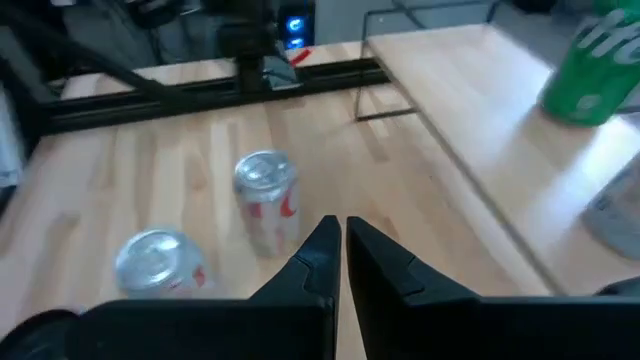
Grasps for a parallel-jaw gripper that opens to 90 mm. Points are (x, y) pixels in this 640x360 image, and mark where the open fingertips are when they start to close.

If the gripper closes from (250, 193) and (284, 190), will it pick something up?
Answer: No

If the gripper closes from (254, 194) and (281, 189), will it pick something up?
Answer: No

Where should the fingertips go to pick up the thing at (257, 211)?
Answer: [[225, 199], [308, 184]]

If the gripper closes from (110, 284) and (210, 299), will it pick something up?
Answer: Yes

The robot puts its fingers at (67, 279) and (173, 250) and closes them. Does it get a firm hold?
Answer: No

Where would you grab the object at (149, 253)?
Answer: [[120, 309], [209, 243]]

